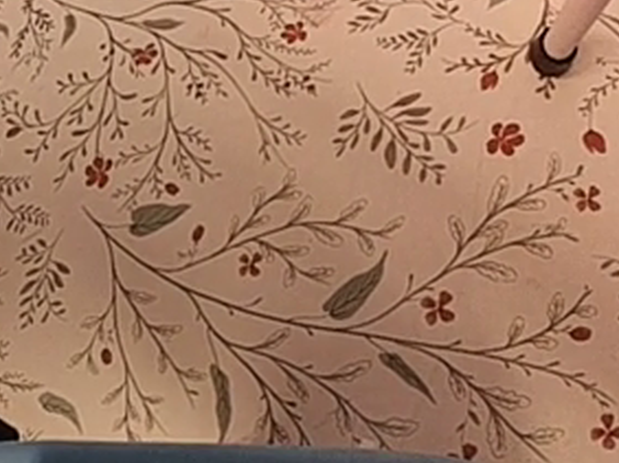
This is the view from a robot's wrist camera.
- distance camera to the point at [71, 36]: 44 centimeters
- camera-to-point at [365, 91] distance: 35 centimeters
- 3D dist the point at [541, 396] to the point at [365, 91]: 16 centimeters
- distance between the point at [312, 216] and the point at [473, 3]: 13 centimeters
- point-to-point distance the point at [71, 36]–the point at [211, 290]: 21 centimeters
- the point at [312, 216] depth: 33 centimeters
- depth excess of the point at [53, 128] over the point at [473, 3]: 6 centimeters
